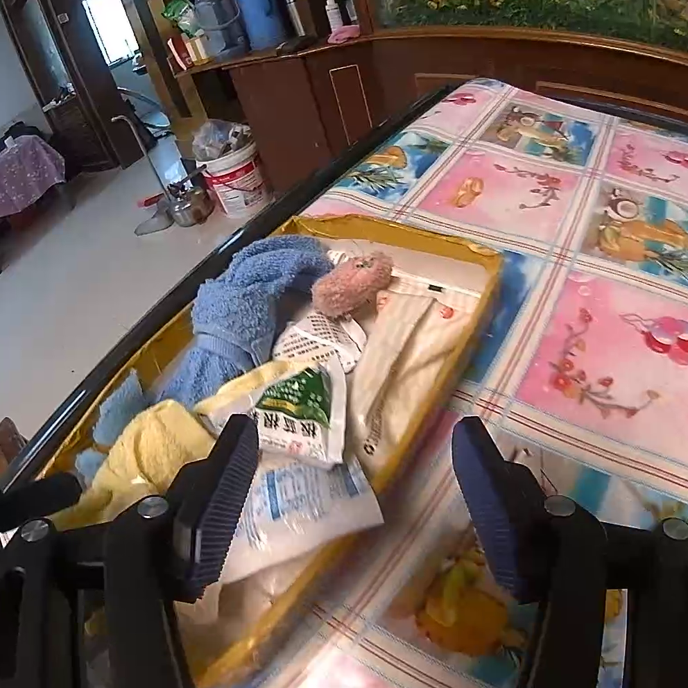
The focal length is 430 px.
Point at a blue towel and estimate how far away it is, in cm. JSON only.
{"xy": [234, 312], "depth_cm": 25.9}
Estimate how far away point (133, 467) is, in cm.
18.6
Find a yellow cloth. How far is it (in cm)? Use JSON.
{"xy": [165, 437], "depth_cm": 19.4}
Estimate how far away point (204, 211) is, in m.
2.045
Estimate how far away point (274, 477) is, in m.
0.181
